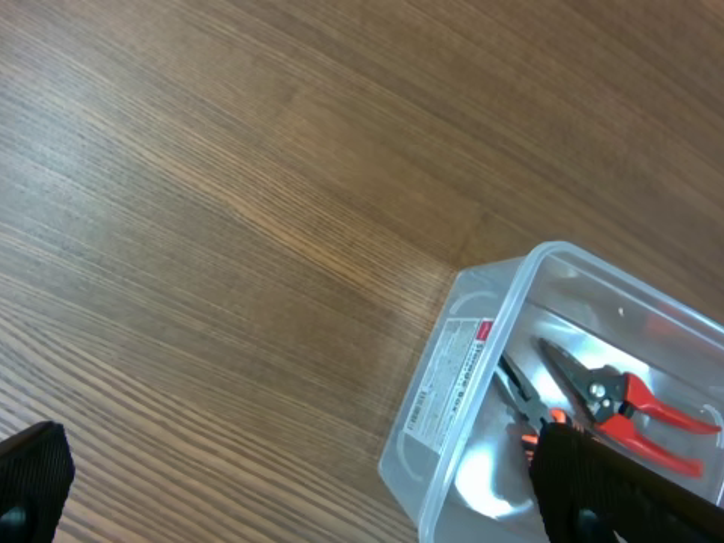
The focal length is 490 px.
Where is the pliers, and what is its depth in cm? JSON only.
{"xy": [614, 394], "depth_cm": 36.7}
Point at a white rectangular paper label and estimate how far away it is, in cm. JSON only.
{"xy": [463, 337], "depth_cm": 29.9}
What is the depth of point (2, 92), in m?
0.30
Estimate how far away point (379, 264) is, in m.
0.35
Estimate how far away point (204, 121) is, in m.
0.33
